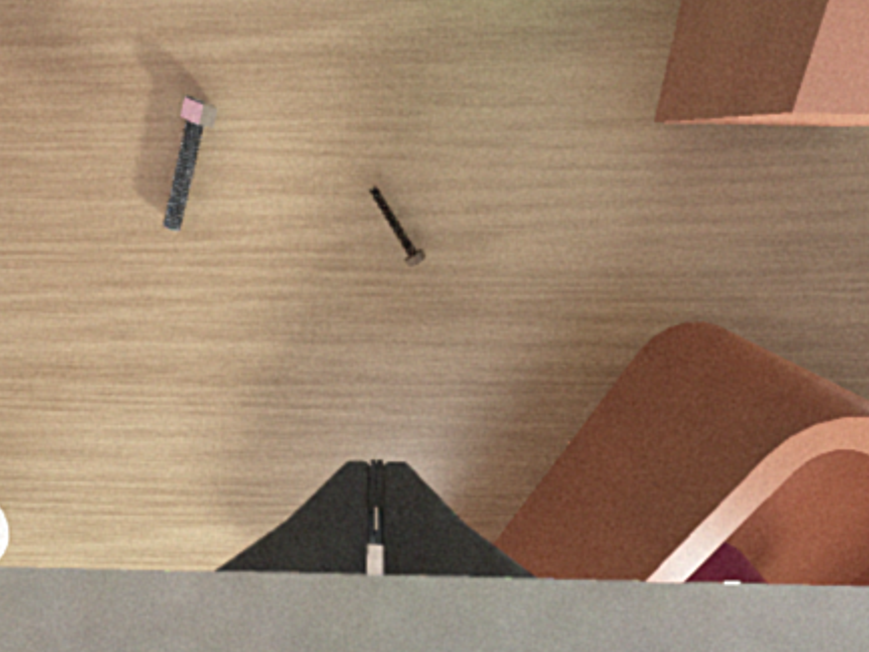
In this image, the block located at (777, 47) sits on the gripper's right.
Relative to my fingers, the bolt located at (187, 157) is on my left.
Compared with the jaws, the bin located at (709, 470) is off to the right.
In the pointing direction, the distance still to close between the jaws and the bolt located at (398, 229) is 42 mm.
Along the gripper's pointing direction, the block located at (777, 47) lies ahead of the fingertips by 8 mm.
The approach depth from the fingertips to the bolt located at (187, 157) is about 41 mm.
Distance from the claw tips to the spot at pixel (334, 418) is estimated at 53 mm.
